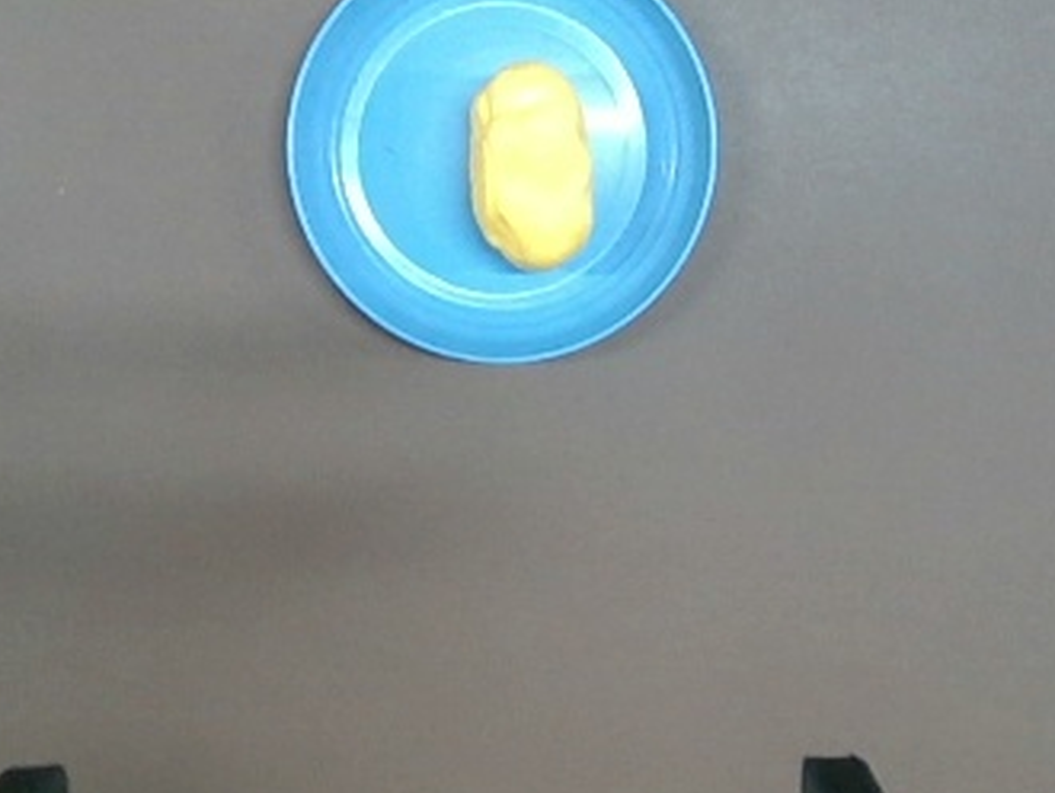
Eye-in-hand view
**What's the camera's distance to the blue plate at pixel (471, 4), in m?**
0.573

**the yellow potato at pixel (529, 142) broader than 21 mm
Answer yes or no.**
yes

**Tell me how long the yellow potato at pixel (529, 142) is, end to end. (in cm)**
8.9

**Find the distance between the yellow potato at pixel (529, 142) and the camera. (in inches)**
21.1

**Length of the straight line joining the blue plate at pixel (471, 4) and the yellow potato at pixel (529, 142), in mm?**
83

